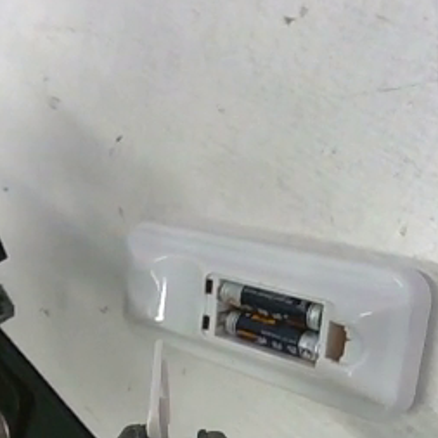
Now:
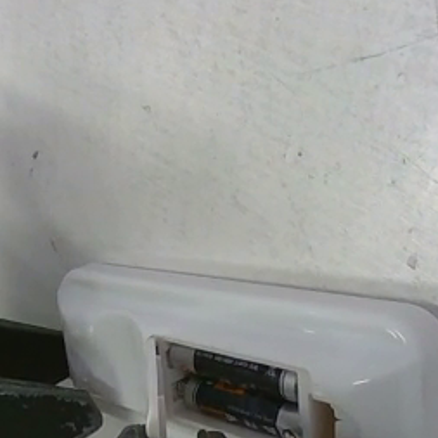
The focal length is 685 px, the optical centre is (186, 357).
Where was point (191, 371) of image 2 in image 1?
[235, 304]
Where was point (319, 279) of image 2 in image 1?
[335, 242]
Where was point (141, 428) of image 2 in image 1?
on the gripper
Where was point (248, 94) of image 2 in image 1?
[301, 106]
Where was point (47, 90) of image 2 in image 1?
[139, 90]
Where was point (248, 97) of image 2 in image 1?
[301, 109]
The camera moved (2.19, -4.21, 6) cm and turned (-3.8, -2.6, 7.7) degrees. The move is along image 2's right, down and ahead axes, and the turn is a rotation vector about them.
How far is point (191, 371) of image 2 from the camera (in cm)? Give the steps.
Match in image 1: (235, 304)
Lens distortion: small
With the camera's turn undone = (235, 304) rotated by (3.8, 2.6, -7.7) degrees = (256, 250)
Disparity in y = 250 − 371 = -121 px
Pixels from centre = 250 − 357 = -107 px
Depth = (focal length × move down − pixels from centre × move ahead) / disparity = (685 × (-4.21) − (-107) × 6) / (-121) = (-2883.85 − (-642)) / (-121) = -2241.85 / (-121) = 18.5 cm
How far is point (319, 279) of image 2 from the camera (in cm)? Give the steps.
Match in image 1: (335, 242)
Lens distortion: small
With the camera's turn undone = (335, 242) rotated by (3.8, 2.6, -7.7) degrees = (350, 172)
Disparity in y = 172 − 279 = -107 px
Pixels from centre = 172 − 357 = -185 px
Depth = (focal length × move down − pixels from centre × move ahead) / disparity = (685 × (-4.21) − (-185) × 6) / (-107) = (-2883.85 − (-1110)) / (-107) = -1773.85 / (-107) = 16.6 cm
